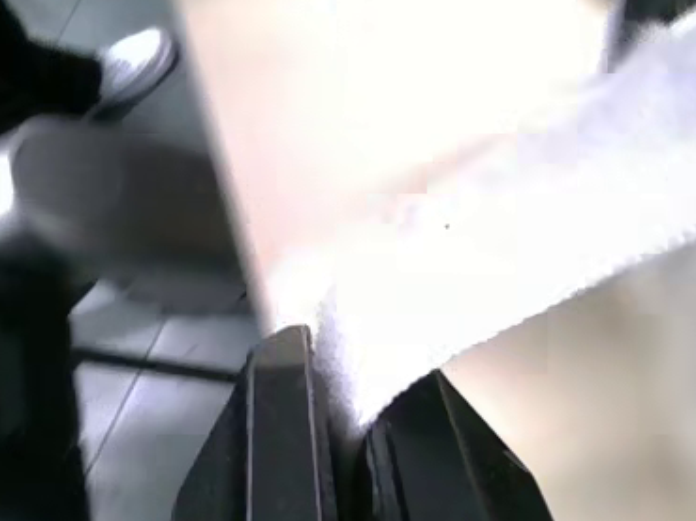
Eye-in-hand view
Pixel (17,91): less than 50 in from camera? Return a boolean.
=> True
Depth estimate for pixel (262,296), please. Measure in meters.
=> 0.200 m.
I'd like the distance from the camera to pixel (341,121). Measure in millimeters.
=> 212 mm.
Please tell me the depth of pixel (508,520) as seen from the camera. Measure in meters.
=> 0.066 m.
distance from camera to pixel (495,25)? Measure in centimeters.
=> 20.7 cm.
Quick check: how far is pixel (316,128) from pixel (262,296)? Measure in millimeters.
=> 51 mm.
